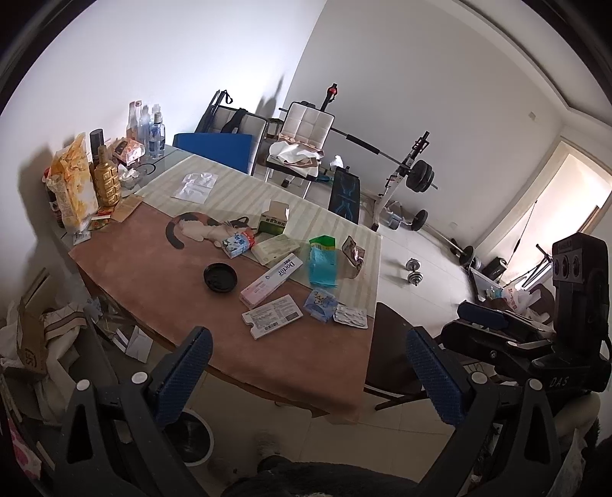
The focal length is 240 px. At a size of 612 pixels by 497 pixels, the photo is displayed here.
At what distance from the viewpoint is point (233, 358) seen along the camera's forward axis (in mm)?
473

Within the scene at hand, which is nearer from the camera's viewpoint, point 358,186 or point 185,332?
point 185,332

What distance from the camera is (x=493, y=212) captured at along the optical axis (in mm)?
2274

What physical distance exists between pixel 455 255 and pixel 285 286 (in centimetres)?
289.7

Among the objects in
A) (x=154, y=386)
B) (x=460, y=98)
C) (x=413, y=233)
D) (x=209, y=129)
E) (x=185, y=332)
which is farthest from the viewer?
(x=413, y=233)

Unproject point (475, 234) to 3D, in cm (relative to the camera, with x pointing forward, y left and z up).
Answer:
(257.2, -225.8, 33.0)

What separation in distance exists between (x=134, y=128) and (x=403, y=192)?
2.667m

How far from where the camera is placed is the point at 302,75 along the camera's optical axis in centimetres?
193.2

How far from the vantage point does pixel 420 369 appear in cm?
9.5

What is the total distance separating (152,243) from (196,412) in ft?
2.746

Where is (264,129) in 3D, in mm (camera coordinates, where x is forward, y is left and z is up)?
(1210, 251, 759)

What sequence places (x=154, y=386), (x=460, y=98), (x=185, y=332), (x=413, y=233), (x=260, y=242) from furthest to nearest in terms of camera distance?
(x=413, y=233) > (x=460, y=98) > (x=260, y=242) > (x=185, y=332) > (x=154, y=386)

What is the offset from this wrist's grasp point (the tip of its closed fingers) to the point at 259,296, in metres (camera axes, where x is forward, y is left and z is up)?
(0.439, 0.118, -0.056)

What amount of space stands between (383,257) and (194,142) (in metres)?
1.798

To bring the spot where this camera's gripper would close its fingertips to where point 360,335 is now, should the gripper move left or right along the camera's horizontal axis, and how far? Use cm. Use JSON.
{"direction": "right", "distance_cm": 14.8}

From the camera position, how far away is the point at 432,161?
2190mm

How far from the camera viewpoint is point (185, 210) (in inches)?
27.19

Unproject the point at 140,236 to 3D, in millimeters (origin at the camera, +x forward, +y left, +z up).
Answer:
(566, 495, 68)

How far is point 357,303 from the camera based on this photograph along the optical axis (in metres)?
0.698

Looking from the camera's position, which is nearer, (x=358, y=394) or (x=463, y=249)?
(x=358, y=394)

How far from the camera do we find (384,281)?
191.4cm

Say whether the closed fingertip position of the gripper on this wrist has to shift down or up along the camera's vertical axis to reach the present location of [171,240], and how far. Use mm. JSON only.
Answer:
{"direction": "up", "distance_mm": 89}

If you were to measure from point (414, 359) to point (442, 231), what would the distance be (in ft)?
10.392

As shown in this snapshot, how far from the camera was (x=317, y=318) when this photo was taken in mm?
586

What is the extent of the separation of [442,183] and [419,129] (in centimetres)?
69.7

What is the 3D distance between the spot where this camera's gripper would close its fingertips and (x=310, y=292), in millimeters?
535

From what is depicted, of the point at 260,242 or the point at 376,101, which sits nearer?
the point at 260,242
